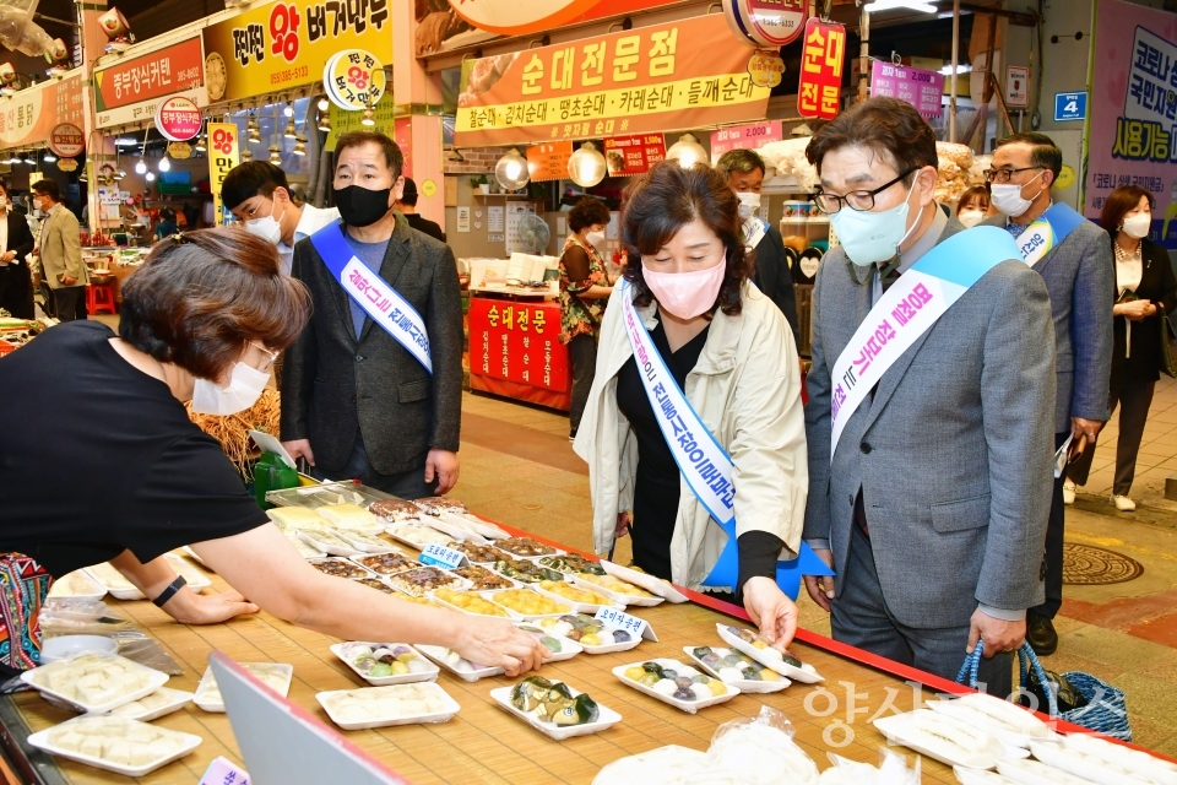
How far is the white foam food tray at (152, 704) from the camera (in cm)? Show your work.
Endpoints: (110, 713), (193, 694)
Real size ≈ 14.0 cm
Size in pixels = √((193 - 110)² + (713 - 694)²) = 85 px
Focal length ≈ 990 px
Distance = focal length · real size / size in pixels = 990 · 14.0 / 85 = 163.1 cm
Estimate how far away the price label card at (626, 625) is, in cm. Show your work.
Endpoints: (596, 612), (658, 639)
Real size ≈ 13.5 cm
Size in pixels = √((658 - 596)² + (639 - 612)²) = 68 px
Distance = focal length · real size / size in pixels = 990 · 13.5 / 68 = 196.5 cm
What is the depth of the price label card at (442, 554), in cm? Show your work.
Endpoints: (421, 551), (467, 563)
Real size ≈ 11.5 cm
Size in pixels = √((467 - 421)² + (563 - 551)²) = 48 px
Distance = focal length · real size / size in pixels = 990 · 11.5 / 48 = 237.2 cm
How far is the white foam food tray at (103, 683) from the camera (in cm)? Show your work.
Endpoints: (20, 678), (168, 678)
Real size ≈ 25.0 cm
Size in pixels = 168 - 20 = 148 px
Distance = focal length · real size / size in pixels = 990 · 25.0 / 148 = 167.2 cm
